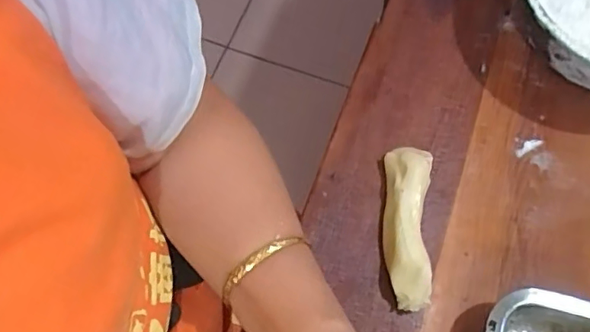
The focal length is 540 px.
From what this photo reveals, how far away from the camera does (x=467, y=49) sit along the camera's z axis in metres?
0.55

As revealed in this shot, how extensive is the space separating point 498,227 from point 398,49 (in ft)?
0.65

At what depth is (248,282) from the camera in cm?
31.8

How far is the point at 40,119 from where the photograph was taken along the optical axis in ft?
0.65

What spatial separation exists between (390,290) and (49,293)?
0.977 feet

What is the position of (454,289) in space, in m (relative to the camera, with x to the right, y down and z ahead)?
(0.133, 0.103, 0.450)

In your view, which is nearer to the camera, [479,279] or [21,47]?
[21,47]

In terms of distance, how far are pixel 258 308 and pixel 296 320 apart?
0.03 metres

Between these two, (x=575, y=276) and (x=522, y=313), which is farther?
(x=575, y=276)

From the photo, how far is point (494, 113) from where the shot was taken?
51.4 cm

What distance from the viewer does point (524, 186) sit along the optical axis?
487mm

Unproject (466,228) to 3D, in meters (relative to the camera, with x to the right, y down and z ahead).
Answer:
(0.149, 0.055, 0.470)

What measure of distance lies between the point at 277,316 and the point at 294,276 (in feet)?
0.08

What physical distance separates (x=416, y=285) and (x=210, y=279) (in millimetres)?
173

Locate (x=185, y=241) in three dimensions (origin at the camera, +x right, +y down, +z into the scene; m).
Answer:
(-0.071, 0.049, 0.353)

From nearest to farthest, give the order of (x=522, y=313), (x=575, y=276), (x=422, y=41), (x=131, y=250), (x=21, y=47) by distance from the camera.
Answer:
(x=21, y=47)
(x=131, y=250)
(x=522, y=313)
(x=575, y=276)
(x=422, y=41)

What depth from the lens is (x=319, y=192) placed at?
0.48 meters

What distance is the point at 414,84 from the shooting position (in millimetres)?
525

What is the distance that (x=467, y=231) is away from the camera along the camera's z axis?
1.540 ft

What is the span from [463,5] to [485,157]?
17.4cm

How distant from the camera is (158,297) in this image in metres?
0.33

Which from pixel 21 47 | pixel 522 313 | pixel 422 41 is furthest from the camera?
pixel 422 41

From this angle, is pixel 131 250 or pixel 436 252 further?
pixel 436 252
